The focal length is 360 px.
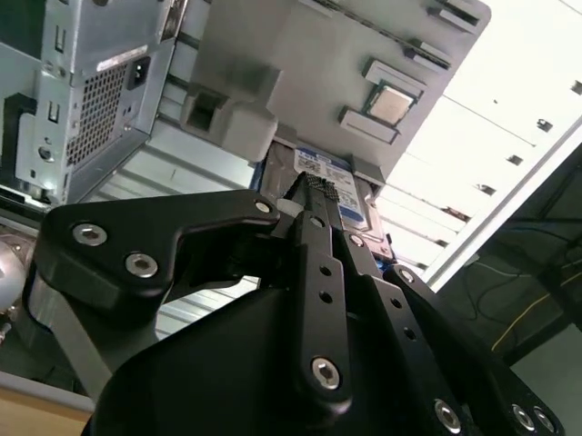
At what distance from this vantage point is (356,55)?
0.316 metres

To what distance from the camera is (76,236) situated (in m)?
0.070

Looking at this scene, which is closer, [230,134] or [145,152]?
[230,134]

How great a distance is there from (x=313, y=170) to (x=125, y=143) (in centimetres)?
17.2

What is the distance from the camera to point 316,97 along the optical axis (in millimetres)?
337

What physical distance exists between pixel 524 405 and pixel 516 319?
187.6cm

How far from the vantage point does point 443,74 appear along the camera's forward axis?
30.1 cm

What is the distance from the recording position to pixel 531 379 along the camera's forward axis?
167.4 centimetres

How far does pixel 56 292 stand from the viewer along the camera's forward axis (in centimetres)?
7.0

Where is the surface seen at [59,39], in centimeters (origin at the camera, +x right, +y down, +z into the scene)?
(-10.7, -8.3, 16.6)

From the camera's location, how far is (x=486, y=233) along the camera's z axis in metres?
0.418

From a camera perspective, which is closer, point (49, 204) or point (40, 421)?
point (49, 204)

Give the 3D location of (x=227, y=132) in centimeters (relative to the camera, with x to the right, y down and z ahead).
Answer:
(-3.7, -5.0, 21.5)

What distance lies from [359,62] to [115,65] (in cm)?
20.2

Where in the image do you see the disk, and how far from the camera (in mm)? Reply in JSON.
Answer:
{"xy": [347, 205], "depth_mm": 282}

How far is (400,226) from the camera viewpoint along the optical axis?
42.2 cm

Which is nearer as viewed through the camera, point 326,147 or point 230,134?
point 230,134

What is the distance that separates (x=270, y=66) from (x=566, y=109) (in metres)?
0.285
